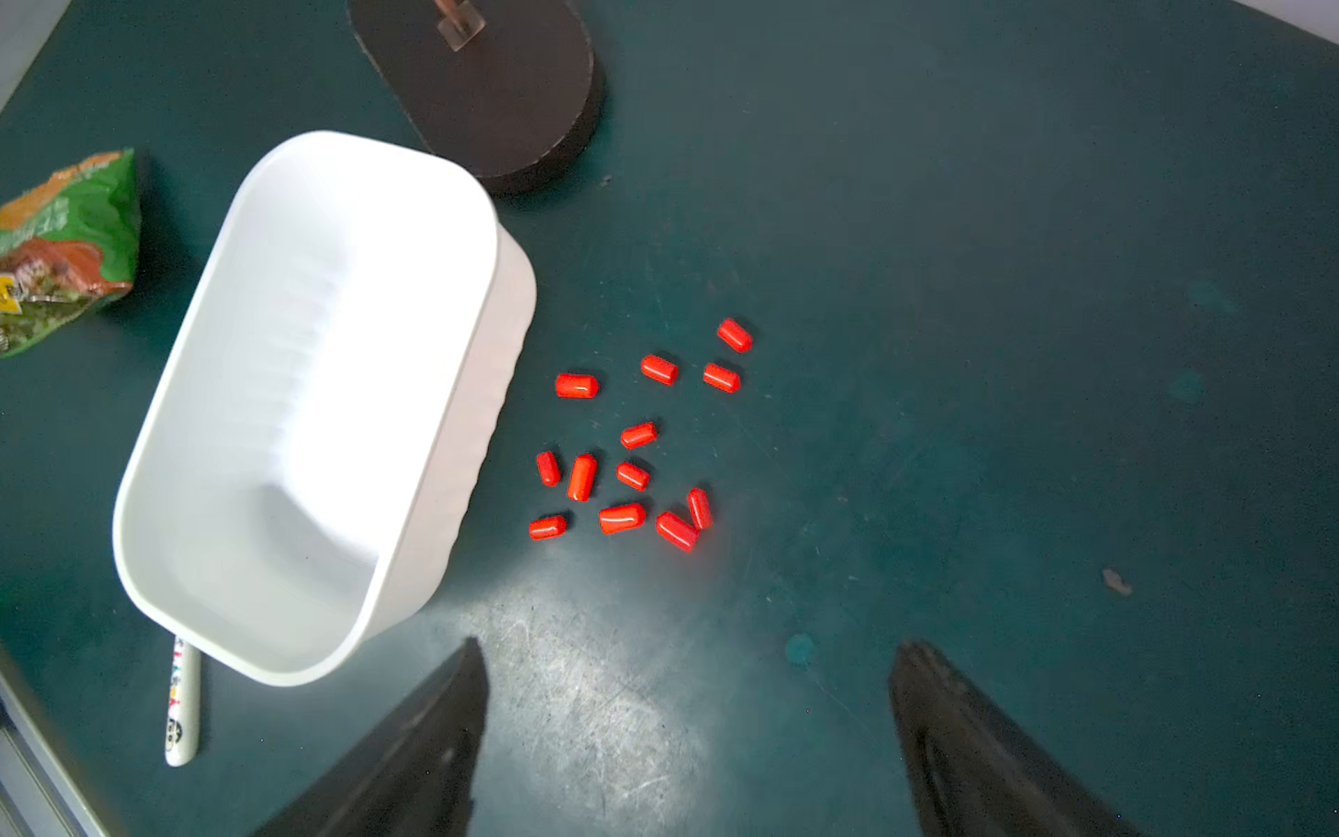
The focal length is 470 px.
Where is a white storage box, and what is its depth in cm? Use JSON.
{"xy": [314, 443], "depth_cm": 31.0}
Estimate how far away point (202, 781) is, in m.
0.290
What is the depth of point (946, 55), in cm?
27.4
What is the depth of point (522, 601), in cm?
27.1
